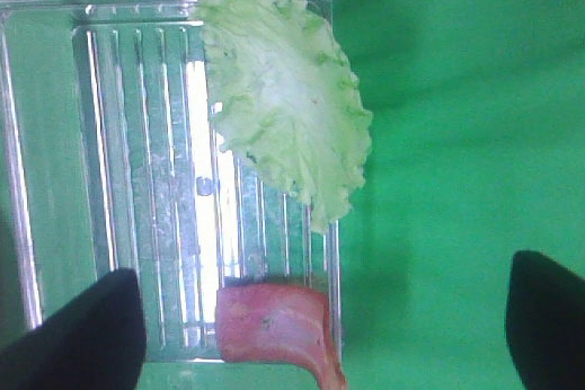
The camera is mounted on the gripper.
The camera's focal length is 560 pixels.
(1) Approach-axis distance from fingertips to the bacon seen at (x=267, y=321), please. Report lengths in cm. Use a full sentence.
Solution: Counting only the direction the gripper points, the bacon seen at (x=267, y=321) is ahead of the jaw tips by 13.2 cm.
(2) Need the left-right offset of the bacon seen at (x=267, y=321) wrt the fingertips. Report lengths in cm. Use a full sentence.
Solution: The left-right offset of the bacon seen at (x=267, y=321) with respect to the end effector is 2.1 cm to the left.
